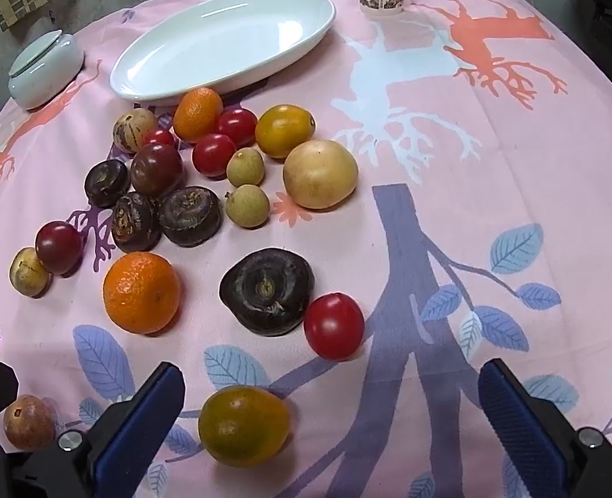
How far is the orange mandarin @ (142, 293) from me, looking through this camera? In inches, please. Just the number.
7
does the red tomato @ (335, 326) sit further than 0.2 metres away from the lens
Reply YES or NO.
NO
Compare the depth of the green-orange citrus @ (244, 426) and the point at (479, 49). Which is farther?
point at (479, 49)
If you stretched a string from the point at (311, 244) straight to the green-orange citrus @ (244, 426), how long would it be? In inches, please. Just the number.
4
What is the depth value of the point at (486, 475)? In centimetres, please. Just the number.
13
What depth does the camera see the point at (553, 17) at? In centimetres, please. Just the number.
85
